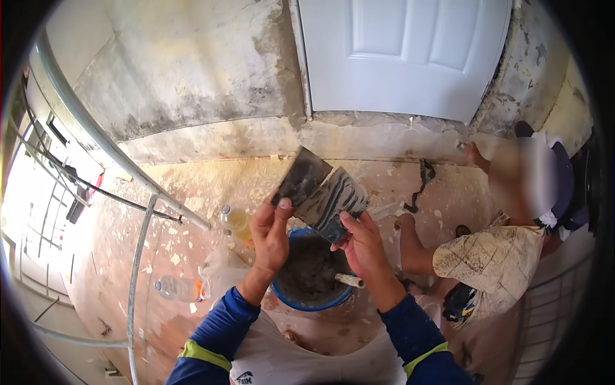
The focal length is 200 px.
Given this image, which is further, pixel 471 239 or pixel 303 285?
pixel 303 285

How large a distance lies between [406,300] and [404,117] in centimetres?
79.4

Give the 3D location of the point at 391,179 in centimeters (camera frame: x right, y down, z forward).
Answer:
(47.2, -3.9, 93.8)

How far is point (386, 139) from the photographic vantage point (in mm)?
876

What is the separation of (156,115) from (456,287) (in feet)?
4.737

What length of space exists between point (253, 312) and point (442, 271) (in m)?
0.437

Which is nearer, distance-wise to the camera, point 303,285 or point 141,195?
point 303,285

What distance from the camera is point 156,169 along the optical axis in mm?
1218

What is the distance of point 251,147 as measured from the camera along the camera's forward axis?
3.353ft

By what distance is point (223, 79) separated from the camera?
66.2cm

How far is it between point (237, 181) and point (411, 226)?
2.837ft

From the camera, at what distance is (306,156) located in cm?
28.5

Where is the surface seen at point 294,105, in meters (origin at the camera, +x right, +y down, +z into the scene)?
(-0.023, -0.344, 0.775)

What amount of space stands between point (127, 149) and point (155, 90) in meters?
0.804

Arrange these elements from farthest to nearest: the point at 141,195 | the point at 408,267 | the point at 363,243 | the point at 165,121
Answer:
the point at 141,195
the point at 165,121
the point at 408,267
the point at 363,243

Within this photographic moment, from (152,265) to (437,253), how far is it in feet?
4.314

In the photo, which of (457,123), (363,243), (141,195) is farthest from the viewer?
(141,195)

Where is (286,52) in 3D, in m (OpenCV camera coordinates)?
(-0.048, -0.465, 0.563)

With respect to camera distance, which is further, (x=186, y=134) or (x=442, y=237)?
(x=186, y=134)

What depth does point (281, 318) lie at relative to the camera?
2.241 ft

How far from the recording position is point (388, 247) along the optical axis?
788 millimetres

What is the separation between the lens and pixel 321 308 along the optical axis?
0.467 meters

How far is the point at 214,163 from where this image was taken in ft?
3.733
